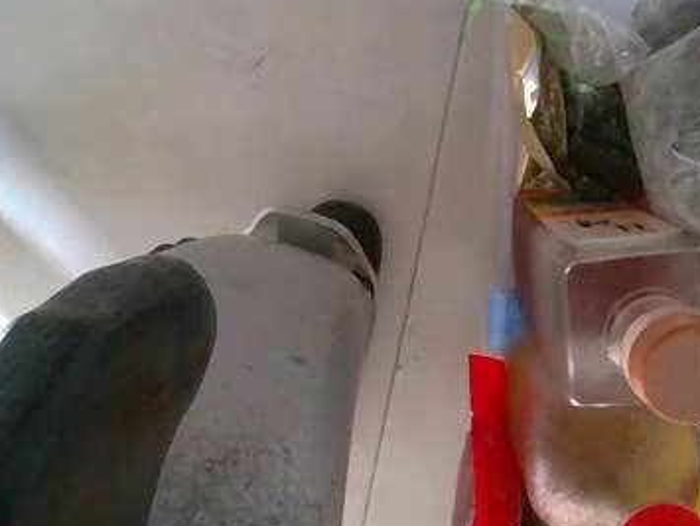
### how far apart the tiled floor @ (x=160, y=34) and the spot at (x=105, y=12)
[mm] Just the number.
43

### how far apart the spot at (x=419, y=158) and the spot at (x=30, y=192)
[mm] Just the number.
302

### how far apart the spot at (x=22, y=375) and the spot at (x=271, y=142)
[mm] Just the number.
555

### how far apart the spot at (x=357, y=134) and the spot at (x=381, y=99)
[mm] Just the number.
33

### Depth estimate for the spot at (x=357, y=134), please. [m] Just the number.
0.609

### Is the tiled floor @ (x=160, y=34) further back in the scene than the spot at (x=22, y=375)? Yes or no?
Yes

